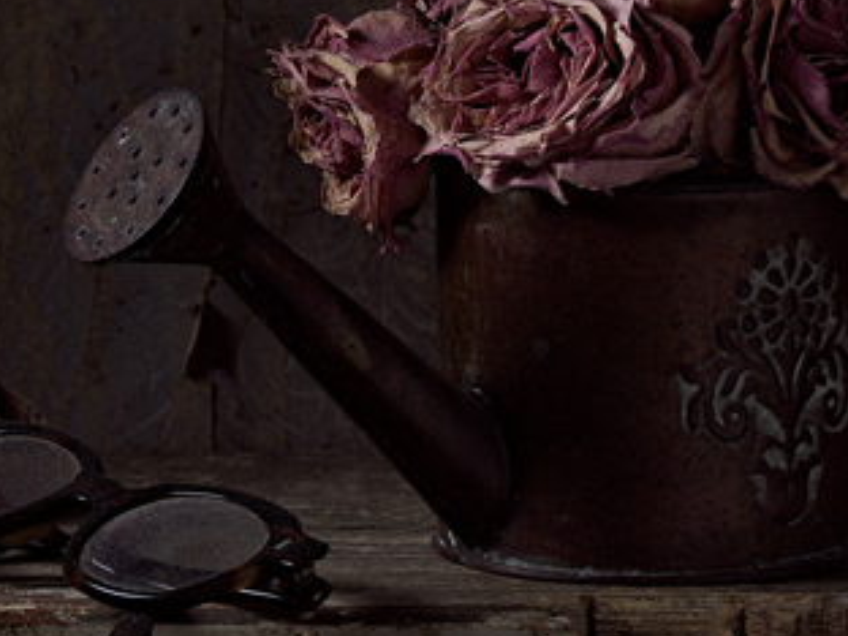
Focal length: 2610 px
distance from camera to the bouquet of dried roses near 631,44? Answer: 63.8 centimetres.
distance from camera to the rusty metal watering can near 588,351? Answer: 66.8 centimetres.
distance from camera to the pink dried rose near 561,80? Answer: 64.7 centimetres.
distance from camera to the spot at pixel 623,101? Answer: 64.0 centimetres.
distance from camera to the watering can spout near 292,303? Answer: 66.8 centimetres.
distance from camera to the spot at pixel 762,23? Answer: 64.5 centimetres.
